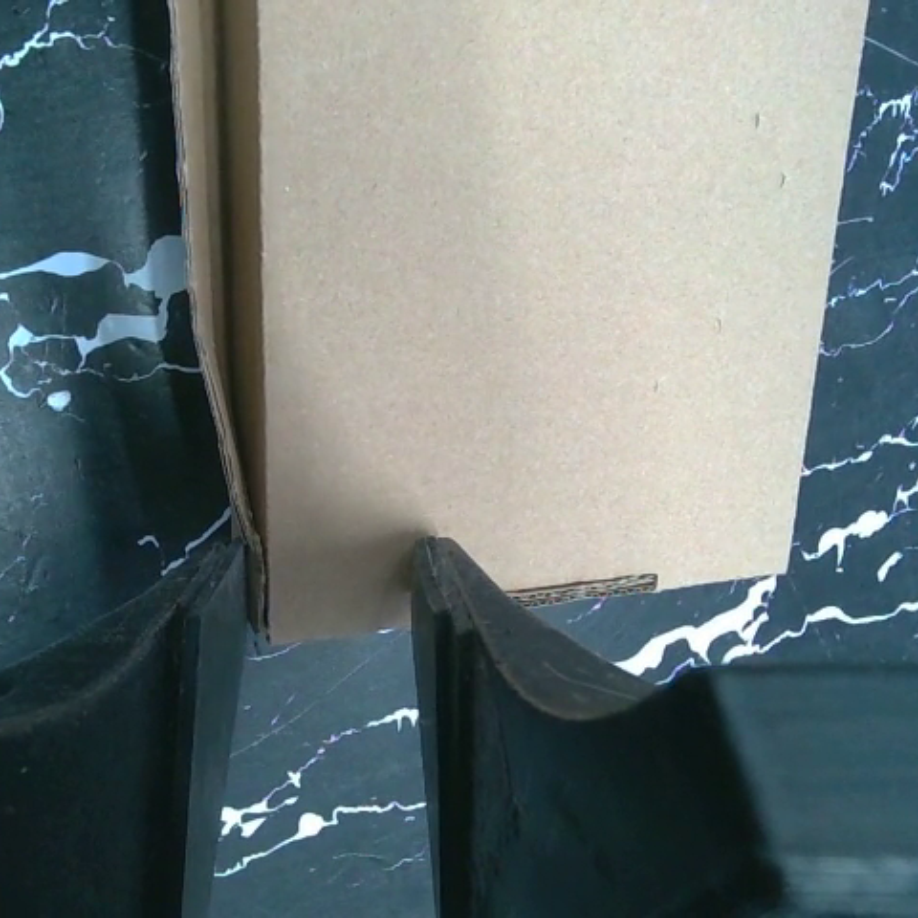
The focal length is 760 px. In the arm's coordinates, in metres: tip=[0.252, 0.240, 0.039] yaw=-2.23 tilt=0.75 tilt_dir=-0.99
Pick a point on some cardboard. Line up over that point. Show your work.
Cardboard: at (511, 243)
Where the gripper would land: (329, 550)
Error right in the picture ≈ 0.032 m
Error up in the picture ≈ 0.059 m
Picture right, in the arm's axes = (cos(yaw), sin(yaw)) = (cos(-2.23), sin(-2.23)) = (-0.612, -0.790)
Picture up, in the arm's axes = (-sin(yaw), cos(yaw)) = (0.790, -0.612)
Move = error right · picture right + error up · picture up = 0.032 · (-0.612, -0.790) + 0.059 · (0.790, -0.612) = (0.027, -0.061) m
Target = tip + move = (0.252, 0.240) + (0.027, -0.061) = (0.279, 0.179) m
Length of the move = √(0.027² + (-0.061)²) = 0.067 m
Already lined up (within 0.02 m)? 0.067 ≥ 0.02, so no
